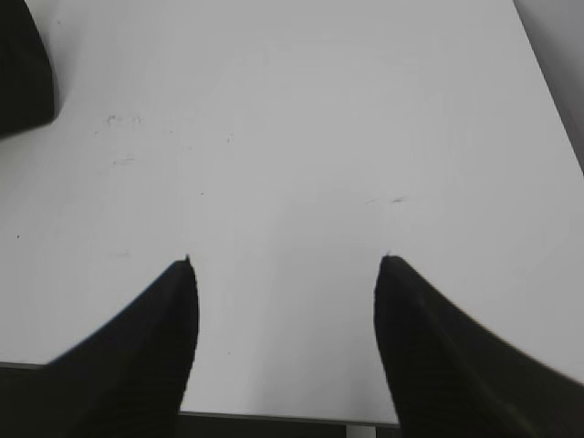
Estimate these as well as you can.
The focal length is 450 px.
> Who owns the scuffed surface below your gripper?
I can't tell from the photo.
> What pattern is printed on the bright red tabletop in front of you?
The surface is whitish-grey, not red.
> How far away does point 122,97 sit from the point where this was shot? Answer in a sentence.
The z-distance from the camera to point 122,97 is 44.9 cm.
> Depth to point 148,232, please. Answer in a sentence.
The image puts point 148,232 at a depth of 36.5 cm.
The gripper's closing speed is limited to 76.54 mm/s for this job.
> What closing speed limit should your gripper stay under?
My gripper should stay under 76.54 mm/s when closing.
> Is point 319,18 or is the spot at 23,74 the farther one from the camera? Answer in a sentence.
Of point 319,18 and the spot at 23,74, the one with the larger depth is point 319,18.
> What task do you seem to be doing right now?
No clear task is visible; my open gripper is just over a mostly empty pale surface.
